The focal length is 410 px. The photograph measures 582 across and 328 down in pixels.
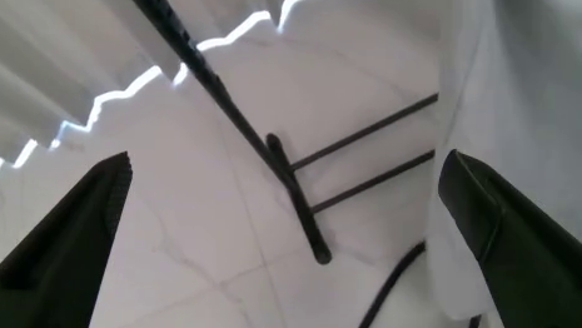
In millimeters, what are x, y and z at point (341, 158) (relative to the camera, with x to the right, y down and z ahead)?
(136, -14, 1151)

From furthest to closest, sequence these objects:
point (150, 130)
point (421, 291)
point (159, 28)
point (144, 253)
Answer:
point (150, 130), point (144, 253), point (421, 291), point (159, 28)

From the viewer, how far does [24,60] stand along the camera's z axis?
1.218 metres

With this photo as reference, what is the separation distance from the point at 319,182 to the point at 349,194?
9.3 cm

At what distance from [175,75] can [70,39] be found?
14.21 inches

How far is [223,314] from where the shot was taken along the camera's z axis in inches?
41.00

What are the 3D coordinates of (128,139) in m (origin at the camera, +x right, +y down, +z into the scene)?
(-0.578, -0.087, 1.402)

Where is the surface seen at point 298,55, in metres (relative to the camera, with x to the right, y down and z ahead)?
(0.022, -0.354, 1.355)

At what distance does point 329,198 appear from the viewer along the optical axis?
1108mm

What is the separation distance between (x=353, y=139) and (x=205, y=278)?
1.848ft

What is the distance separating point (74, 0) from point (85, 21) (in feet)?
0.266

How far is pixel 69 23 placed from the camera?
1192 millimetres

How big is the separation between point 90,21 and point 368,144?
91.9cm

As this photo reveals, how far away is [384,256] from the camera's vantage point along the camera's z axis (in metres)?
1.007

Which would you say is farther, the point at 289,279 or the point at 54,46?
the point at 54,46

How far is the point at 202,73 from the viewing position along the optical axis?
25.10 inches

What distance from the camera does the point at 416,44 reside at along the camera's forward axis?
4.102 ft

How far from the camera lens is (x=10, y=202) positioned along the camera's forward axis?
1.424 meters

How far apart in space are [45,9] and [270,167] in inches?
32.63

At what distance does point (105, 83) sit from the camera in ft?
4.754

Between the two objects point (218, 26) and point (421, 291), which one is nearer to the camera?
point (421, 291)

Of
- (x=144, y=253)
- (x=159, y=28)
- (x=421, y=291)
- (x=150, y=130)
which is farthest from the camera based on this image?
(x=150, y=130)

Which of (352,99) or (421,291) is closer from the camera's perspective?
(421,291)
